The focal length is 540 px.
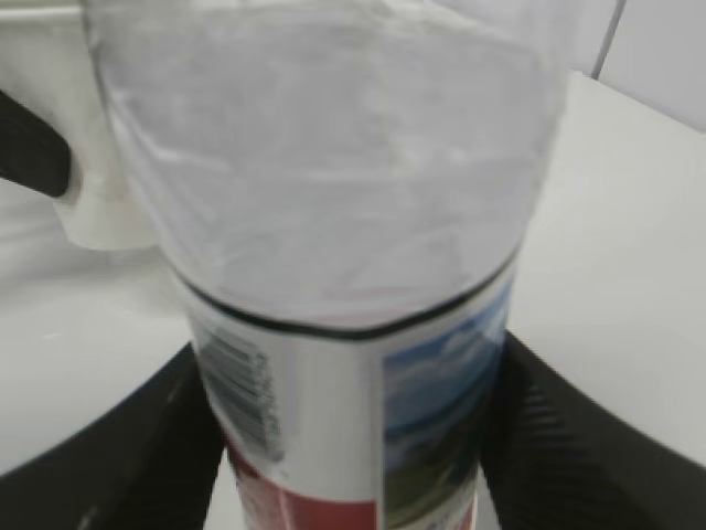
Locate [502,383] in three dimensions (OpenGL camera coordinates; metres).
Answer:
(0.027, -0.025, -0.098)

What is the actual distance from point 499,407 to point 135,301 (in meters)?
0.194

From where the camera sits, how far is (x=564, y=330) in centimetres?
23.7

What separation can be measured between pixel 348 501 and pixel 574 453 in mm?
33

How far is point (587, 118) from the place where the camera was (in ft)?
1.338

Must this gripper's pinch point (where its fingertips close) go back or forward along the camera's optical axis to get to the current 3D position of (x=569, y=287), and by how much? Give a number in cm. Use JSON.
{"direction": "forward", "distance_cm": 13.8}

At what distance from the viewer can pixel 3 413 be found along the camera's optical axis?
197mm

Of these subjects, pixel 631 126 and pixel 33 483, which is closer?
pixel 33 483

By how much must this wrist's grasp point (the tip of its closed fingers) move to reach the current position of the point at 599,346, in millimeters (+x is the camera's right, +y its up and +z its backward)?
(105, -17, -110)

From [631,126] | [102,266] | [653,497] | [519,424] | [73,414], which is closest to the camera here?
[653,497]

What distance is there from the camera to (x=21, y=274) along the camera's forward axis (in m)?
0.258

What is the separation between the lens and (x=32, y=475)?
0.221ft

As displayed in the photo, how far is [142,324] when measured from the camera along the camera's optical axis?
9.30 inches

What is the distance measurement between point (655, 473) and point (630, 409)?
159 millimetres

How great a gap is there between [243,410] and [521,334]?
0.587ft

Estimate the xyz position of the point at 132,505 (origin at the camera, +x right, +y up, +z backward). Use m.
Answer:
(-0.028, -0.033, -0.068)

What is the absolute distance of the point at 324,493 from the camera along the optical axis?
0.265 feet

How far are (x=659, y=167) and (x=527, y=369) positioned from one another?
315 mm

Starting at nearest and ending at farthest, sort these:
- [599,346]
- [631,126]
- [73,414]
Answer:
[73,414] → [599,346] → [631,126]

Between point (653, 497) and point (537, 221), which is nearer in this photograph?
point (653, 497)

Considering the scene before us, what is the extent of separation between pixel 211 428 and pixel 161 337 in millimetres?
139

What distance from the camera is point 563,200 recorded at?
0.319 metres

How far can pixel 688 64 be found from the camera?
37.6 centimetres

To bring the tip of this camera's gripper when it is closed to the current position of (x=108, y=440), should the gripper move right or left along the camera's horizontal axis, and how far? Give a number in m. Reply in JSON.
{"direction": "left", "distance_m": 0.033}

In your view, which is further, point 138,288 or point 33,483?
point 138,288

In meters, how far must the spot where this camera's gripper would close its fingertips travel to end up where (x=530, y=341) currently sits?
0.134

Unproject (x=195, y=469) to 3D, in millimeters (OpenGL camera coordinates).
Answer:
(-28, -39, -95)
